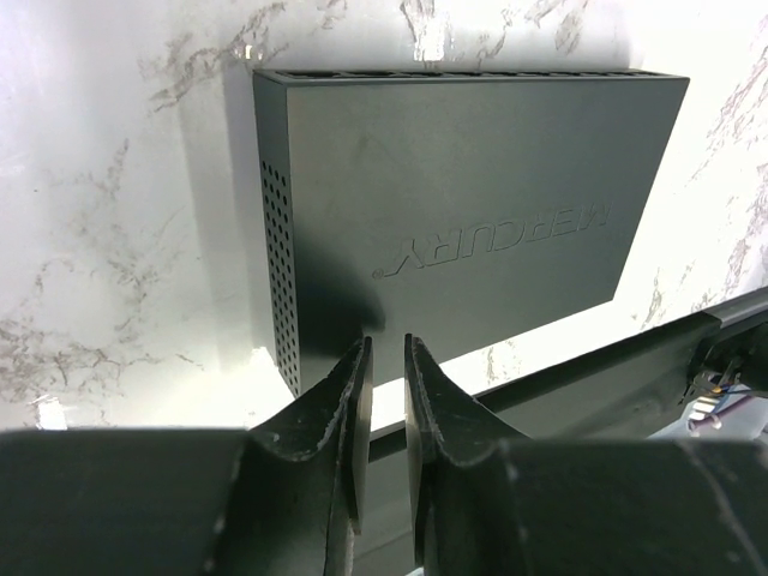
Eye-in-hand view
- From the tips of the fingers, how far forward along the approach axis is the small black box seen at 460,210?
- 3.1 centimetres
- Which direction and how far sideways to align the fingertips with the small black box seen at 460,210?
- Right by 2.3 centimetres
